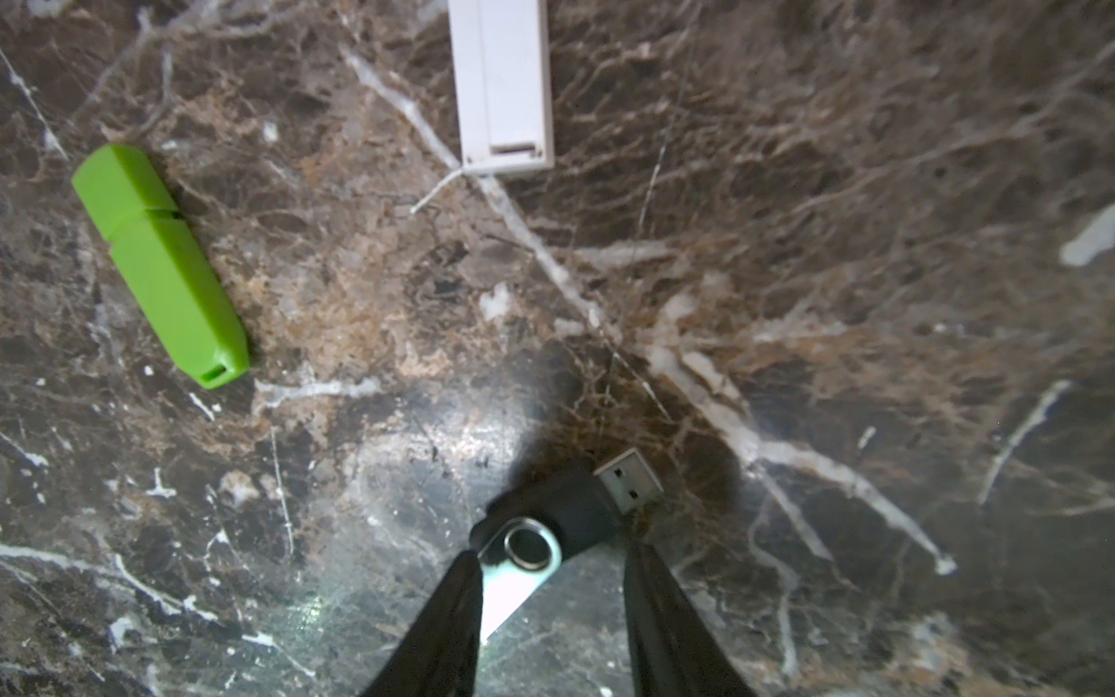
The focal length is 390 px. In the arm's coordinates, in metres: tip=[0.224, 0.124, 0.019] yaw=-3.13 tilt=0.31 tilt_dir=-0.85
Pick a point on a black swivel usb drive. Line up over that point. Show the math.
Black swivel usb drive: at (574, 513)
Where the gripper would land: (558, 568)
Offset right in the image ≈ 0.004 m
Offset up in the image ≈ 0.014 m
Image right, in the arm's axes = (cos(yaw), sin(yaw)) = (cos(-3.13), sin(-3.13)) = (-1.000, -0.012)
Image up, in the arm's axes = (-sin(yaw), cos(yaw)) = (0.012, -1.000)
Move = offset right × image right + offset up × image up = 0.004 × (-1.000, -0.012) + 0.014 × (0.012, -1.000) = (-0.004, -0.014) m
Target = tip + move = (0.224, 0.124) + (-0.004, -0.014) = (0.220, 0.110) m
Length of the move = √((-0.004)² + (-0.014)²) = 0.015 m
Lined up already (within 0.02 m)? 0.015 < 0.02, so yes
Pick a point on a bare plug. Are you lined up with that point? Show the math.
Bare plug: at (628, 480)
Where the gripper would land: (558, 568)
Offset right in the image ≈ 0.016 m
Offset up in the image ≈ 0.020 m
Image right, in the arm's axes = (cos(yaw), sin(yaw)) = (cos(-3.13), sin(-3.13)) = (-1.000, -0.012)
Image up, in the arm's axes = (-sin(yaw), cos(yaw)) = (0.012, -1.000)
Move = offset right × image right + offset up × image up = 0.016 × (-1.000, -0.012) + 0.020 × (0.012, -1.000) = (-0.016, -0.020) m
Target = tip + move = (0.224, 0.124) + (-0.016, -0.020) = (0.208, 0.104) m
Length of the move = √((-0.016)² + (-0.020)²) = 0.026 m
Lined up (within 0.02 m)? 0.026 ≥ 0.02, so no
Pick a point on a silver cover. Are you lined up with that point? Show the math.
Silver cover: at (513, 589)
Where the gripper would land: (558, 568)
Offset right in the image ≈ -0.011 m
Offset up in the image ≈ -0.007 m
Image right, in the arm's axes = (cos(yaw), sin(yaw)) = (cos(-3.13), sin(-3.13)) = (-1.000, -0.012)
Image up, in the arm's axes = (-sin(yaw), cos(yaw)) = (0.012, -1.000)
Move = offset right × image right + offset up × image up = -0.011 × (-1.000, -0.012) + (-0.007) × (0.012, -1.000) = (0.011, 0.007) m
Target = tip + move = (0.224, 0.124) + (0.011, 0.007) = (0.235, 0.131) m
Length of the move = √(0.011² + 0.007²) = 0.013 m
Lined up (within 0.02 m)? 0.013 < 0.02, so yes
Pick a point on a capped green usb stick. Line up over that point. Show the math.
Capped green usb stick: at (162, 265)
Where the gripper would land: (558, 568)
Offset right in the image ≈ -0.105 m
Offset up in the image ≈ 0.065 m
Image right, in the arm's axes = (cos(yaw), sin(yaw)) = (cos(-3.13), sin(-3.13)) = (-1.000, -0.012)
Image up, in the arm's axes = (-sin(yaw), cos(yaw)) = (0.012, -1.000)
Move = offset right × image right + offset up × image up = -0.105 × (-1.000, -0.012) + 0.065 × (0.012, -1.000) = (0.106, -0.064) m
Target = tip + move = (0.224, 0.124) + (0.106, -0.064) = (0.330, 0.060) m
Length of the move = √(0.106² + (-0.064)²) = 0.124 m
Lined up already (within 0.02 m)? 0.124 ≥ 0.02, so no
